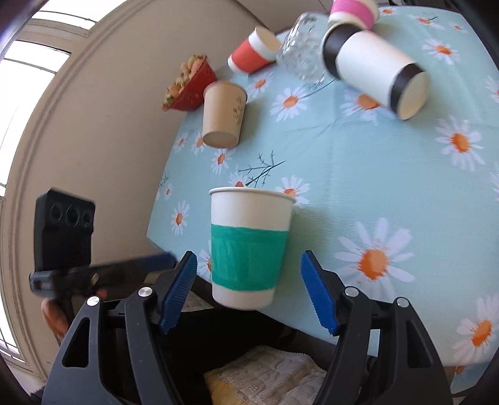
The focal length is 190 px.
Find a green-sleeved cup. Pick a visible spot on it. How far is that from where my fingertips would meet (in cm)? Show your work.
Where the fingertips would meet: pixel (248, 259), depth ~ 12.9 cm
Green-sleeved cup: pixel (250, 220), depth ~ 13.0 cm
Forward = object depth - fingertip depth = 13.0 - 12.9 = 0.1 cm
Right of the fingertips ~ 0.1 cm
Down from the fingertips ~ -2.8 cm
Straight-line distance = sqrt(forward**2 + right**2 + down**2) = sqrt(0.1**2 + 0.1**2 + (-2.8)**2) = 2.8 cm
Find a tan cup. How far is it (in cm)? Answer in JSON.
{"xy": [226, 99], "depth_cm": 23.7}
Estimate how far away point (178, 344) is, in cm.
26.0
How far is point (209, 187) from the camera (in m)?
0.288
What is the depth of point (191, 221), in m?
0.297
